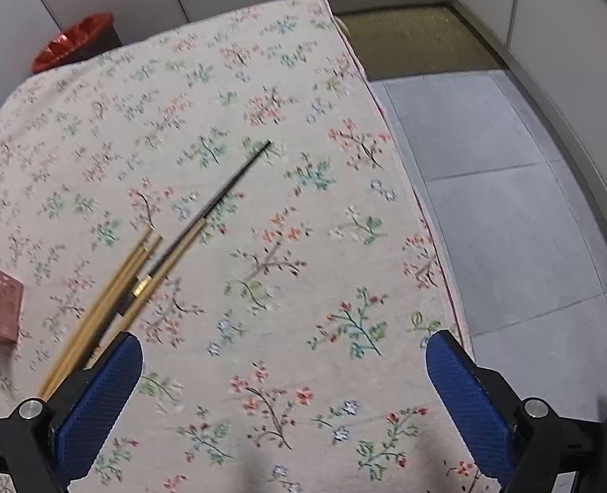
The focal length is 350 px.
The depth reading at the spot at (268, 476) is 0.186 meters.
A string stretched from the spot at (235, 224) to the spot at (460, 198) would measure 0.480 meters.
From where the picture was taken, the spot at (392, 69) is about 0.784 meters away.
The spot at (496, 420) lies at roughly 0.067 meters from the camera.
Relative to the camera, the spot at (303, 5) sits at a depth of 0.414 meters.
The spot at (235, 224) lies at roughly 0.276 meters from the camera.
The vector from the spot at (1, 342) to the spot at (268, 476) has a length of 0.314 meters.
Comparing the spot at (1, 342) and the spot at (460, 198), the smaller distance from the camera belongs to the spot at (1, 342).
